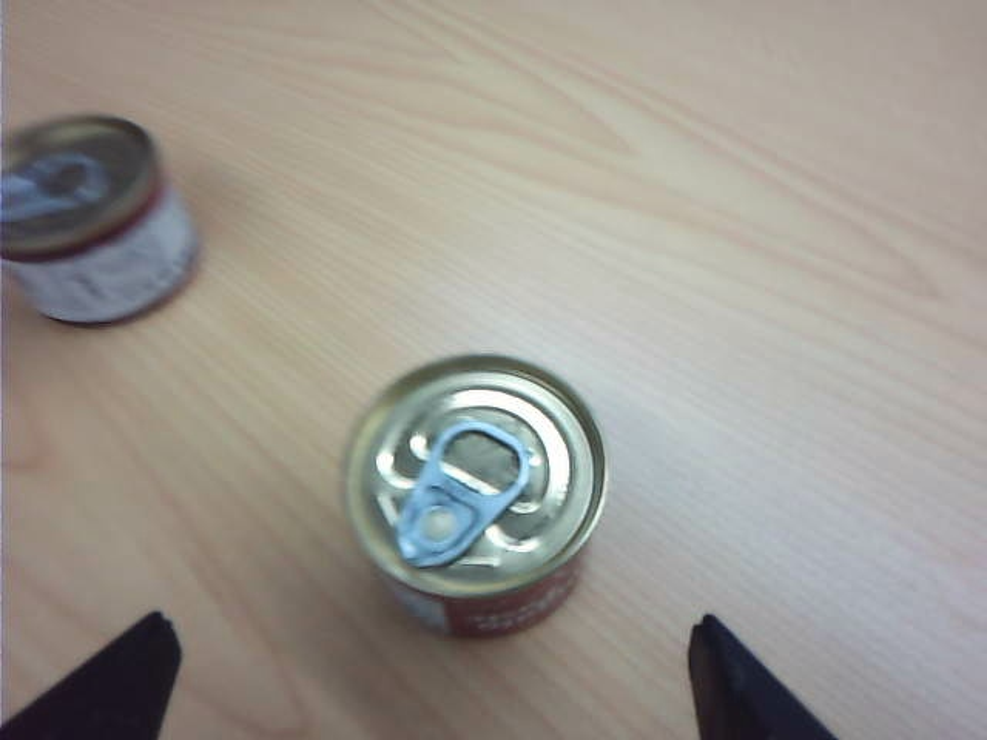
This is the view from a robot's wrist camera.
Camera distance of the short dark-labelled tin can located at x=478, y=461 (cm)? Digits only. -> 15.0
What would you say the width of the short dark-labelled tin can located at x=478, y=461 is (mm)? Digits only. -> 53
